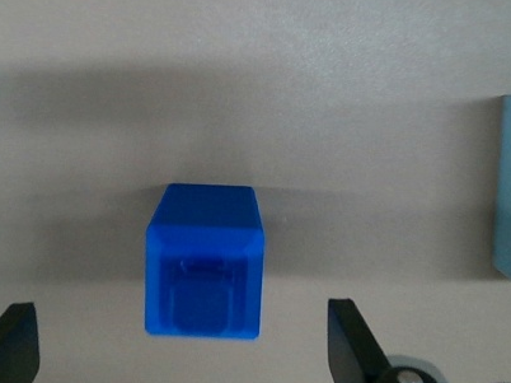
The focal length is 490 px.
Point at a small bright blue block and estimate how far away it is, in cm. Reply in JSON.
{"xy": [202, 262], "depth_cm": 17.9}
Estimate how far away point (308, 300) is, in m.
0.257
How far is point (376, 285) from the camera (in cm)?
25.6
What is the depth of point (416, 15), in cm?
24.1
